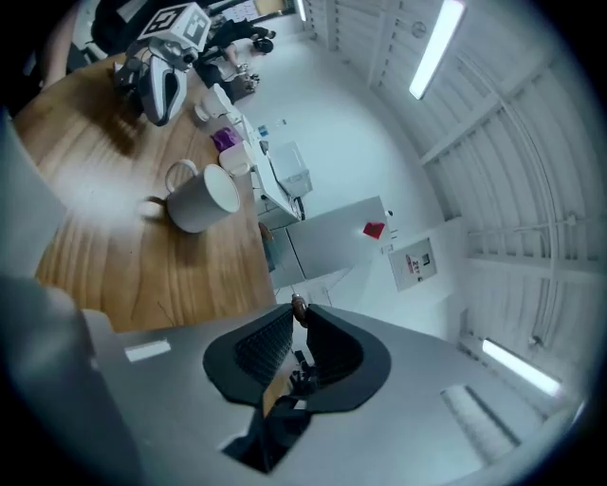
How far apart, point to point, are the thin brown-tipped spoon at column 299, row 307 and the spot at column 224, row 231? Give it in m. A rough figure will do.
0.28 m
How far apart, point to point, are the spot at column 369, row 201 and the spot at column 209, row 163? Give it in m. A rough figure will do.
1.05 m
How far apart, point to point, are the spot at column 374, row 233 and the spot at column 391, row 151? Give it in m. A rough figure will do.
1.25 m
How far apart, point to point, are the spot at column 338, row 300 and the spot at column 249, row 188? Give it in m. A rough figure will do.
1.32 m
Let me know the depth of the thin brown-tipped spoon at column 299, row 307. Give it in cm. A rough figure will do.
10 cm
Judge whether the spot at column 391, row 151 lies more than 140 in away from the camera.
No
